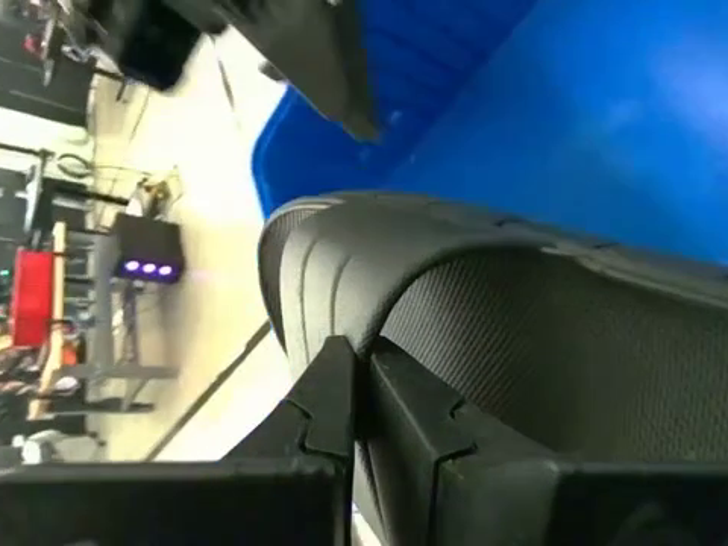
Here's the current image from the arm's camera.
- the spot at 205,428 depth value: 3.031 meters.
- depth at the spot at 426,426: 0.066 meters.
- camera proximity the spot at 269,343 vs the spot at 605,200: The spot at 605,200.
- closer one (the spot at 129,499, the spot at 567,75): The spot at 129,499.
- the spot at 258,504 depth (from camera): 0.034 meters.
